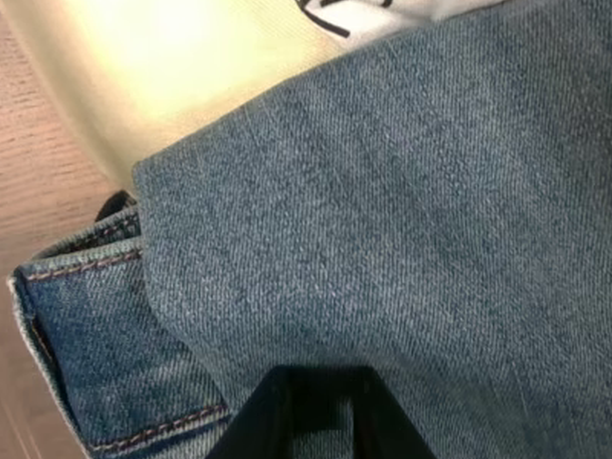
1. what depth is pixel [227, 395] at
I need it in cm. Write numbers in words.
nine centimetres
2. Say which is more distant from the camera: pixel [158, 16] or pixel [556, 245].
pixel [158, 16]
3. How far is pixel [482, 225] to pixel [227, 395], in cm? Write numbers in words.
six centimetres
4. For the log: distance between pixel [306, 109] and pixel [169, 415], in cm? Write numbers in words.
six centimetres
